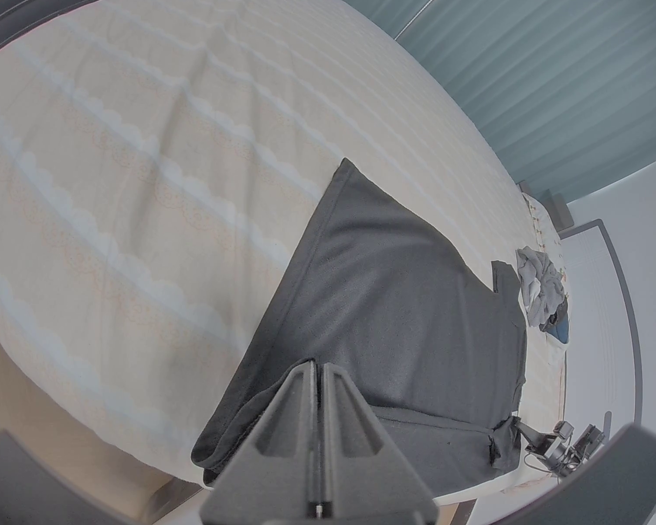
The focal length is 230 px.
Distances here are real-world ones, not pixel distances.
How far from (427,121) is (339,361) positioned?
1.915 ft

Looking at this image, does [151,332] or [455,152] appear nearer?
[151,332]

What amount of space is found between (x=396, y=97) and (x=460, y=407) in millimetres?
601

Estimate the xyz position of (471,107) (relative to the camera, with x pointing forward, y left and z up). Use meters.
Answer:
(1.098, -0.919, 0.955)

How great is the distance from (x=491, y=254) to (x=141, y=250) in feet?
1.944

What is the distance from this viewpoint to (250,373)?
139mm

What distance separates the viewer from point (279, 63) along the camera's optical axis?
0.841ft

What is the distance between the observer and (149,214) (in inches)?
5.24

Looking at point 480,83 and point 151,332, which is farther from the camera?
point 480,83

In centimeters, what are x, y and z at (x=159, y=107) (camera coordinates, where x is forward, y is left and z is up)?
(14.8, 15.4, 14.2)

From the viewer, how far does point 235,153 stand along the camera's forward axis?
0.602 feet

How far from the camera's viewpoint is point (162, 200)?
14.0 centimetres

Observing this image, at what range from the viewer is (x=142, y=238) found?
0.127 m

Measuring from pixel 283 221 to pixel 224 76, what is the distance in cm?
19.7

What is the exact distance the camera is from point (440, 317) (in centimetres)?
27.1

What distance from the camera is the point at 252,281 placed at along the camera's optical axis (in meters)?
0.166

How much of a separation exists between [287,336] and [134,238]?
13.0 cm

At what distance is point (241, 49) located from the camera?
8.91 inches

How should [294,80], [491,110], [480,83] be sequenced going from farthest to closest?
[491,110] → [480,83] → [294,80]

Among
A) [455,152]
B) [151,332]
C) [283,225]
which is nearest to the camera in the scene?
[151,332]

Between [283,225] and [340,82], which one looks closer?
[283,225]

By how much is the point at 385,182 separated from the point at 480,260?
0.274 m

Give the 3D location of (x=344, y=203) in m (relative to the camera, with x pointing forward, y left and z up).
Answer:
(0.230, -0.018, 0.061)
